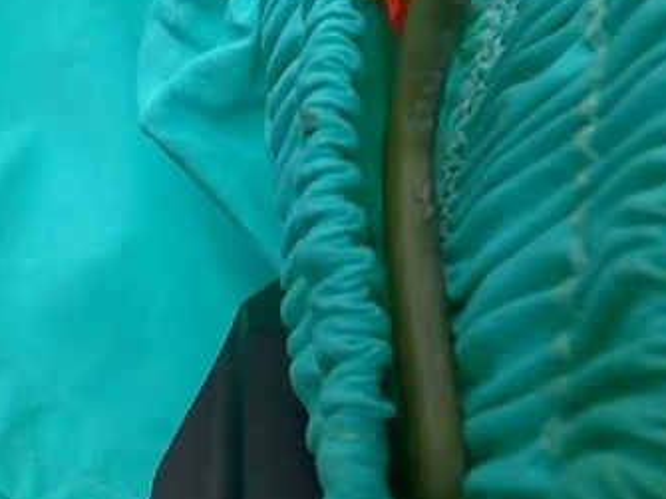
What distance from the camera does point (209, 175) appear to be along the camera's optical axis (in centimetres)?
9.3

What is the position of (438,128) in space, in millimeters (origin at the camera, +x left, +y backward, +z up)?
(-9, -66, 10)

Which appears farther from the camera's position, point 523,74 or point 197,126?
point 197,126

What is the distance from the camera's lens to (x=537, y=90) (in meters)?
0.062

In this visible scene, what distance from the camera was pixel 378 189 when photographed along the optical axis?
6.6cm

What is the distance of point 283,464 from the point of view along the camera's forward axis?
2.43 inches

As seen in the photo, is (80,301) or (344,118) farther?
(80,301)

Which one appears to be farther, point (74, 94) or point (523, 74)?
point (74, 94)

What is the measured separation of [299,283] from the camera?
65 millimetres

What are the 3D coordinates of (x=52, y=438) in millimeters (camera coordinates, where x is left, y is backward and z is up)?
(38, -103, -26)

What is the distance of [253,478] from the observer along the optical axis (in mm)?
61

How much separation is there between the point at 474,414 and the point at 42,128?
0.088 meters

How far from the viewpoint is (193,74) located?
9.4cm

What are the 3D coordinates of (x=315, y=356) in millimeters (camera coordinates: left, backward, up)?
(1, -64, -9)

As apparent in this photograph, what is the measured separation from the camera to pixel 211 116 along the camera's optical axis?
9.5 cm

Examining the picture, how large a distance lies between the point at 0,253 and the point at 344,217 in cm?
6.9

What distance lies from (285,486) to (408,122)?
3.1 cm

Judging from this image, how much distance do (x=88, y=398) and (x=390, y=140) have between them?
62 millimetres

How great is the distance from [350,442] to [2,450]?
6.3cm

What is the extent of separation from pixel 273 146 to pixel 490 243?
0.073 ft

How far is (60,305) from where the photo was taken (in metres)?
0.108
